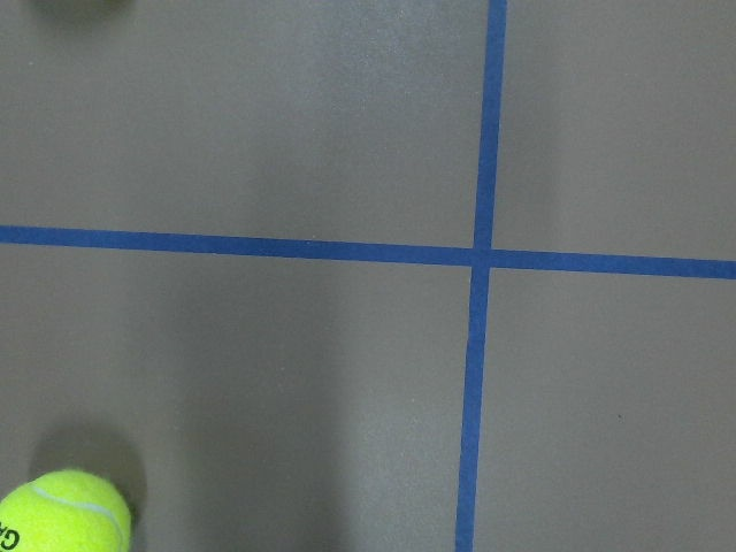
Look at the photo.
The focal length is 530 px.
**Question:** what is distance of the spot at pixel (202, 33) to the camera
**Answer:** Around 0.294 meters

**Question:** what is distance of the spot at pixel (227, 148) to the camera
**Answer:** Around 0.296 meters

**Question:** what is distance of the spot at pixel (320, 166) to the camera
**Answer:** Around 0.295 meters

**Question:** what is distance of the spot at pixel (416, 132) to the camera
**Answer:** Around 0.293 meters

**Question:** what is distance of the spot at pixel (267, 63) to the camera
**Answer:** Around 0.293 meters

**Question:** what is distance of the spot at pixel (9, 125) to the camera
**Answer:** Around 0.298 meters

